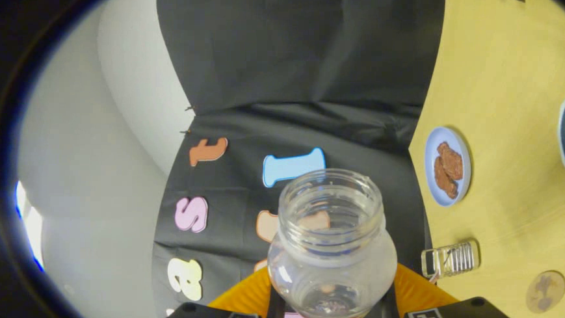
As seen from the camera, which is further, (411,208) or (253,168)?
(253,168)

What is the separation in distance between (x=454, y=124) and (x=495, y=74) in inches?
7.15

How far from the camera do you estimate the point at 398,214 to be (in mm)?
607

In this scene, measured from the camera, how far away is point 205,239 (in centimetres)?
81.9

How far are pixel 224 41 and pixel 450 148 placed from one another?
1.143 meters

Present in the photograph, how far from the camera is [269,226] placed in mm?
746

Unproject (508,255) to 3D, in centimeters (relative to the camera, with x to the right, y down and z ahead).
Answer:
(31.3, 15.7, 13.9)

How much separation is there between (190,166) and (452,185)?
124.5 cm

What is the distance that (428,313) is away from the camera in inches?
1.84

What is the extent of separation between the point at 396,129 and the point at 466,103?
569 mm

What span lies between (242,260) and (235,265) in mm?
39

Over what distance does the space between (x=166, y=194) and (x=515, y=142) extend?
1432 millimetres

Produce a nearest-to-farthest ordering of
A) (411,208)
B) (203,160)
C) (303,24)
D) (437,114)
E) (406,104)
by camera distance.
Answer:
(437,114) < (411,208) < (303,24) < (406,104) < (203,160)

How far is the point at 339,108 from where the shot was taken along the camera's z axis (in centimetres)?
101.1

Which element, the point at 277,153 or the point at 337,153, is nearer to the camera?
the point at 337,153

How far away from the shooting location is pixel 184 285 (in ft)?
2.338

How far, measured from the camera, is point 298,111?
110.0 cm

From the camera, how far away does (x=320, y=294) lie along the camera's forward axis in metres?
0.082

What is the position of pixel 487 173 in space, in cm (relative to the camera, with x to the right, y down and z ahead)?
(32.7, 1.7, 22.6)

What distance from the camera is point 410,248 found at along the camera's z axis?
20.66 inches

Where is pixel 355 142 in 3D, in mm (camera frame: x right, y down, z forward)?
(301, -81, 846)

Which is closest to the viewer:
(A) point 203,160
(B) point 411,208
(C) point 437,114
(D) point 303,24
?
(C) point 437,114

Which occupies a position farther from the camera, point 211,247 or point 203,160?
point 203,160
